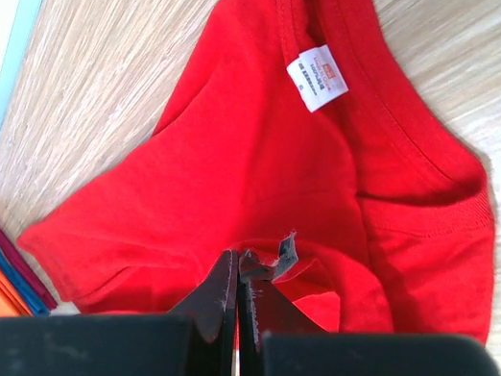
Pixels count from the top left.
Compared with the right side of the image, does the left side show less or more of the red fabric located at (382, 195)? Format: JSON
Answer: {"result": "less"}
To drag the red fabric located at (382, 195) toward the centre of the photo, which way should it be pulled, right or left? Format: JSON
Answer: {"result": "left"}
